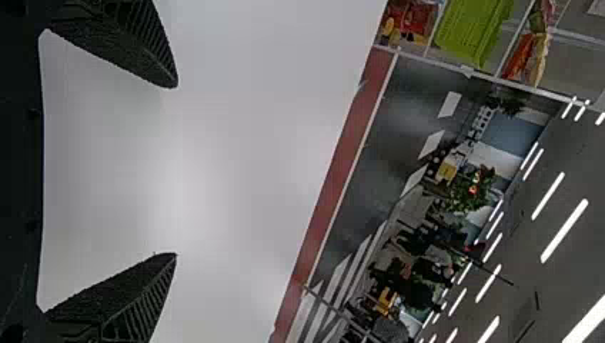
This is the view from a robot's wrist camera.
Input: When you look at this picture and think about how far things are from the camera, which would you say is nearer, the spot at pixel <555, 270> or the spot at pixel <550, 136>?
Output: spot at pixel <555, 270>
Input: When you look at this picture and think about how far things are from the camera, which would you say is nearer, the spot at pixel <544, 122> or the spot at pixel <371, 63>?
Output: spot at pixel <371, 63>
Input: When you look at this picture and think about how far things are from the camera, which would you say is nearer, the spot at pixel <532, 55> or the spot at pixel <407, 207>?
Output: spot at pixel <532, 55>
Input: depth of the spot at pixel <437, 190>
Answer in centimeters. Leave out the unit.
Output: 767
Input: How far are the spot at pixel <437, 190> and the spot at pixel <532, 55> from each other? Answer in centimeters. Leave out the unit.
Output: 716
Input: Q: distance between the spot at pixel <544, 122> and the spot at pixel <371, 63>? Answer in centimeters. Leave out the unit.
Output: 869
